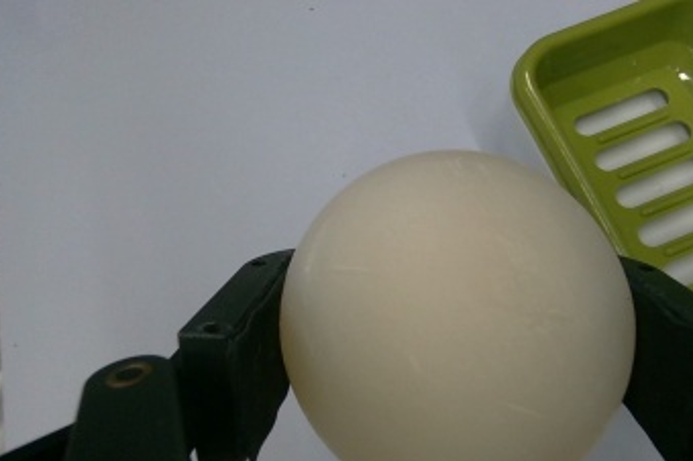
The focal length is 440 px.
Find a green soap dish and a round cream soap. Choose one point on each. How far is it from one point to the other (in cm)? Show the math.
Green soap dish: pixel (679, 119), depth: about 18.3 cm
Round cream soap: pixel (459, 321), depth: about 7.1 cm
Offset in the image plane: about 12.5 cm
Depth offset = 18.3 - 7.1 = 11.2 cm
Total distance = sqrt(offset in the image plane^2 + depth offset^2) = sqrt(12.5^2 + 11.2^2) = 16.8 cm
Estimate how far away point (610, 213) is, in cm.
17.4
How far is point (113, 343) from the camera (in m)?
0.180
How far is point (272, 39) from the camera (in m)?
0.222
